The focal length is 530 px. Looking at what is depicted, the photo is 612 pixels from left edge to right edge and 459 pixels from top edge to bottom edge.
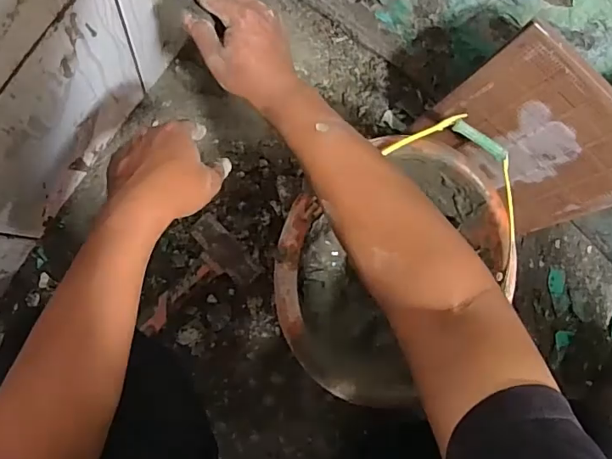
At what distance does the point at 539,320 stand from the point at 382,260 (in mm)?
582

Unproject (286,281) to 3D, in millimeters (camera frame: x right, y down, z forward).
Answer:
(-19, 53, 533)

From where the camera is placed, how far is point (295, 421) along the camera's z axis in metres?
0.73

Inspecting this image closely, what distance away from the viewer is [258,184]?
2.339ft

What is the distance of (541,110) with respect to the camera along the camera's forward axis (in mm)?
541

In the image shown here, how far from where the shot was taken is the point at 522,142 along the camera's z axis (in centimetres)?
60.6

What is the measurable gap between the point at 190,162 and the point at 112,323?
13.8 centimetres

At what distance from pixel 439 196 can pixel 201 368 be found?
39.2 cm

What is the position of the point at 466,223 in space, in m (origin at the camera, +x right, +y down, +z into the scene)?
(0.204, -0.008, 0.638)

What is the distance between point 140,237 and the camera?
34.9 centimetres

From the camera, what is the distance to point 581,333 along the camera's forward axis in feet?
2.71

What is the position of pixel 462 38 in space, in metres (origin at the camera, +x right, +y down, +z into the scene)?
(0.203, -0.235, 0.606)

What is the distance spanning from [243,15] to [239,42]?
2.3cm

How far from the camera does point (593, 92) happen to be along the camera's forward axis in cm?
47.0

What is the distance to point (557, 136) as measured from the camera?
1.833 ft

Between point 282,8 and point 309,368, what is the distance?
53.3 centimetres

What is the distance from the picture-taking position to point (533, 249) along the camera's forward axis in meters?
0.82

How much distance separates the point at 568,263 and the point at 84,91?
795mm
